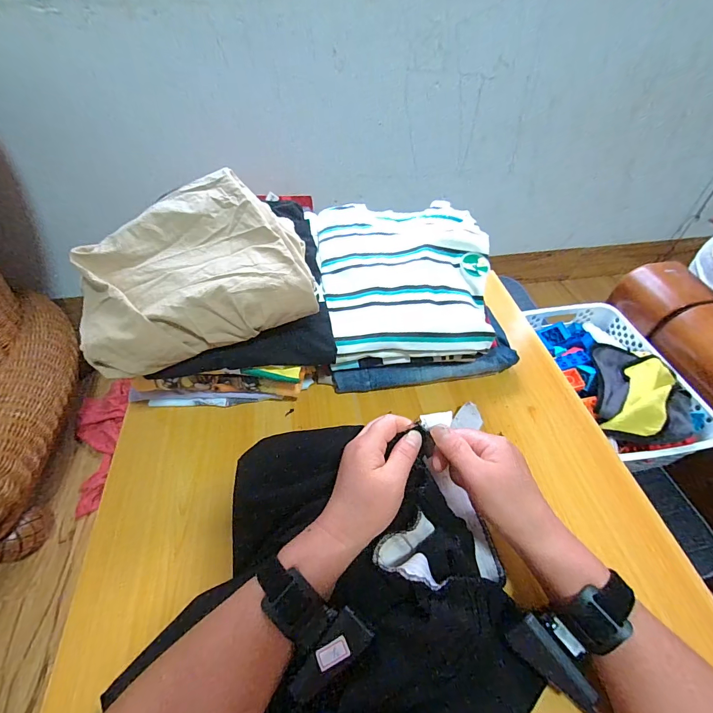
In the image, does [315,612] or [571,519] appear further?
[571,519]

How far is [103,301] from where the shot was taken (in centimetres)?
38.3

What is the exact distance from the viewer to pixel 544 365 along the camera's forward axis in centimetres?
53.6

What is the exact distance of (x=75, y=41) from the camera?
78.0cm

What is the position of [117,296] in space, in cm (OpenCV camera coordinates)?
(-23.7, -6.0, 36.6)

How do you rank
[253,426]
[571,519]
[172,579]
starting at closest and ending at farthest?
[172,579] < [571,519] < [253,426]

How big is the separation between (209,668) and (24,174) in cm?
118.1

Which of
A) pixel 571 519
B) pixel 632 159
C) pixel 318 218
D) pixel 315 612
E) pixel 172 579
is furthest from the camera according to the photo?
pixel 632 159

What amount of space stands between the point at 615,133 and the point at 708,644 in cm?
135.7

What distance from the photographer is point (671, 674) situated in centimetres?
25.5

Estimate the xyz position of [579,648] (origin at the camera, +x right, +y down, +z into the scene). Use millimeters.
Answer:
(171, 223, 283)

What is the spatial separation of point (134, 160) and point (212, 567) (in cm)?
103.5

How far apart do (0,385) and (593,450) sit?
1.045m

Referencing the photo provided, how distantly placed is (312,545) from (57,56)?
3.664ft

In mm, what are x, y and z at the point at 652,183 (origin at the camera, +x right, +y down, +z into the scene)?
(1041, -609, 1297)

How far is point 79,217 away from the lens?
38.97 inches

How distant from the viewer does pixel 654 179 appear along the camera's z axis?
4.221 feet

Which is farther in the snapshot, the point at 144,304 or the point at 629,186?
the point at 629,186

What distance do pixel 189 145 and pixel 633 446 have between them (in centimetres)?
117.2

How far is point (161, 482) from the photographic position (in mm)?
422

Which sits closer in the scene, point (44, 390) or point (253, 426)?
point (253, 426)

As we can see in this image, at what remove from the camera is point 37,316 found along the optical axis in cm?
90.5

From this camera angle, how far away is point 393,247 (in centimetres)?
49.9
